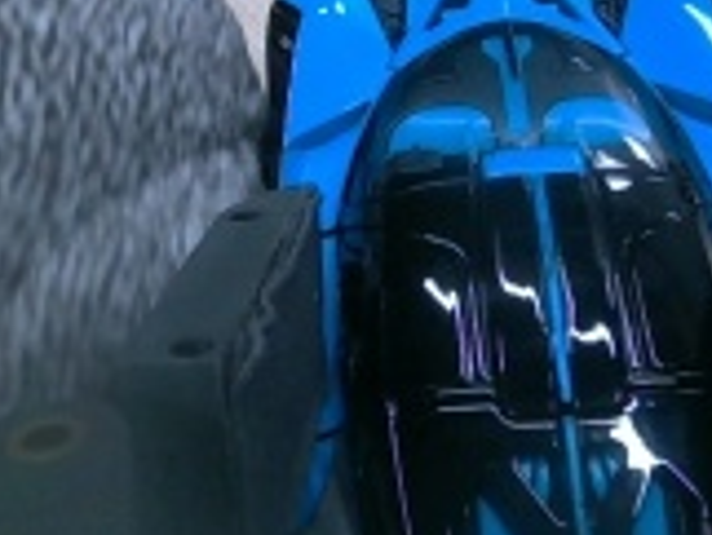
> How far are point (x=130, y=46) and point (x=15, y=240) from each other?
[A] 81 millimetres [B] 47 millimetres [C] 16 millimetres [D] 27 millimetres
D
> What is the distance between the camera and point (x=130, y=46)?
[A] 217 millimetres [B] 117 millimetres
B
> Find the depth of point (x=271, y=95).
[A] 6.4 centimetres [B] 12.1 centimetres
B
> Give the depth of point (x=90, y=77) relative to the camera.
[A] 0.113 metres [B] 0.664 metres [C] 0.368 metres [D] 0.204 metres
A
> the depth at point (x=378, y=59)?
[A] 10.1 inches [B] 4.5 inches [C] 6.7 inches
B
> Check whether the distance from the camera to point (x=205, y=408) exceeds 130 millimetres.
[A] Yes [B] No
B
